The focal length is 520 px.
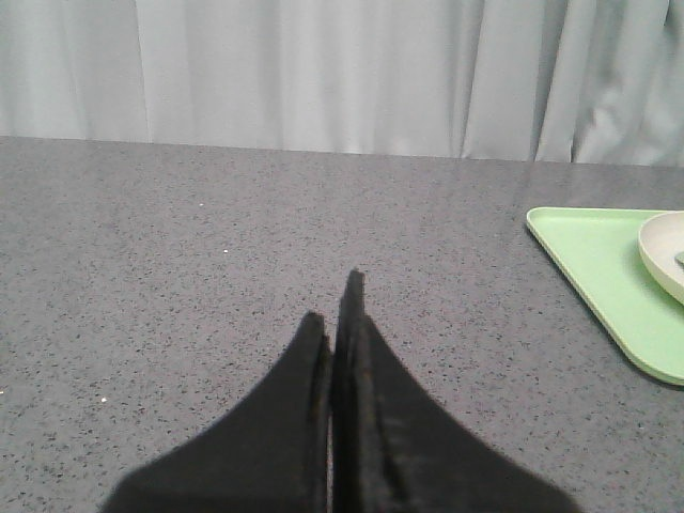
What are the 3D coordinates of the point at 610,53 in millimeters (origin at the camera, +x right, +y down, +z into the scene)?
(364, -243, 718)

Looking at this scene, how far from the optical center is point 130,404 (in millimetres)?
336

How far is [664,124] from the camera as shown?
2.502 ft

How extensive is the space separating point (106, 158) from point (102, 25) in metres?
0.165

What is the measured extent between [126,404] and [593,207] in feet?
1.836

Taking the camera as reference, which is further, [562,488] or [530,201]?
[530,201]

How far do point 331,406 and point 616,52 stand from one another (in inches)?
30.12

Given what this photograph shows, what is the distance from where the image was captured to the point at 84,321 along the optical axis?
40.3cm

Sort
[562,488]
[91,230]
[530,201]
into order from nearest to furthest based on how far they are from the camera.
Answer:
[562,488], [91,230], [530,201]

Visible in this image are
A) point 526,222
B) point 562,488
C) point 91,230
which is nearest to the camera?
point 562,488

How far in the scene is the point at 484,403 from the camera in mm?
356

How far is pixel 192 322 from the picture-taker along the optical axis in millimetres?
410

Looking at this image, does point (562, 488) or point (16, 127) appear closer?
point (562, 488)

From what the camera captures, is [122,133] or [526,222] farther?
[122,133]

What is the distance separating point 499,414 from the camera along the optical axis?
34.8 centimetres

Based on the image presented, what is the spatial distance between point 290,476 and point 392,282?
0.417 metres

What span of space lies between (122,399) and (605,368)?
1.121 ft

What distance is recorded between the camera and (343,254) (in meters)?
0.511

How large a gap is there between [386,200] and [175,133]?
1.050 feet

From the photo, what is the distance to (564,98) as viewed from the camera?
731 mm

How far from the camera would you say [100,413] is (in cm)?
32.9

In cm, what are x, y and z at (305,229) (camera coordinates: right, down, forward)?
(-4.0, -0.4, 55.1)

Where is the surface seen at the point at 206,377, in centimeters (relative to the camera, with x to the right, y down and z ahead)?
(-9.3, 9.9, 36.0)
